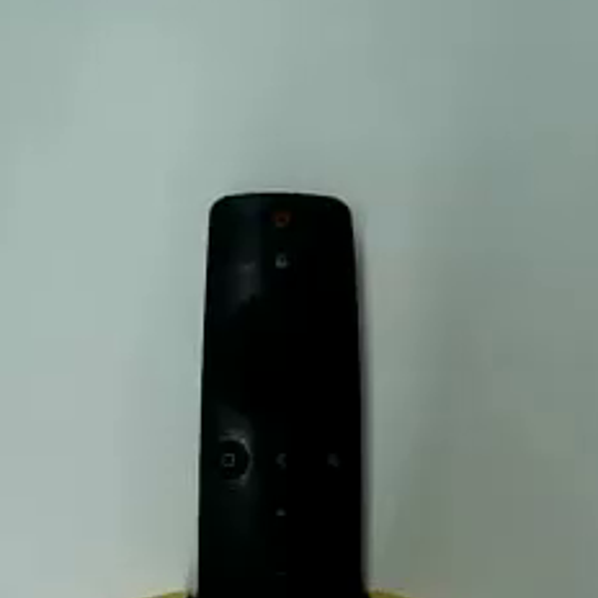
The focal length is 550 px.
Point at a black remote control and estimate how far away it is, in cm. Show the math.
Position in the image: (282, 503)
Edges: (199, 492), (362, 492)
Size in the image = 362 − 199 = 163 px
Real size ≈ 3.6 cm
Distance from the camera = focal length × real size ÷ size in the image = 550 × 3.6 ÷ 163 = 12.1 cm
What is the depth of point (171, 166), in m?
0.152
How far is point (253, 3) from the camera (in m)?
0.171
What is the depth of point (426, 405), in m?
0.137
